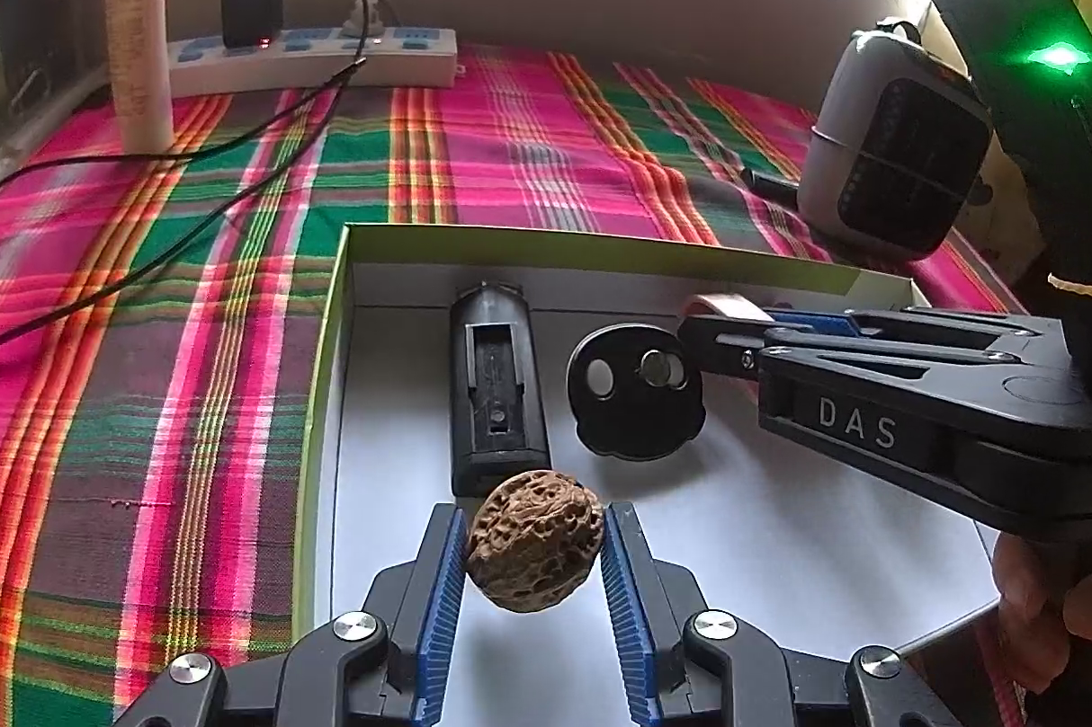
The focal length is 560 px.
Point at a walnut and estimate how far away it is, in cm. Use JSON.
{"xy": [534, 540], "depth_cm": 11.0}
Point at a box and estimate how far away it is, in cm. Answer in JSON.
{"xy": [829, 556], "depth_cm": 15.2}
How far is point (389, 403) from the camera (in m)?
0.162
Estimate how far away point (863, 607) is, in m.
0.141
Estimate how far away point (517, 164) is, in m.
0.273
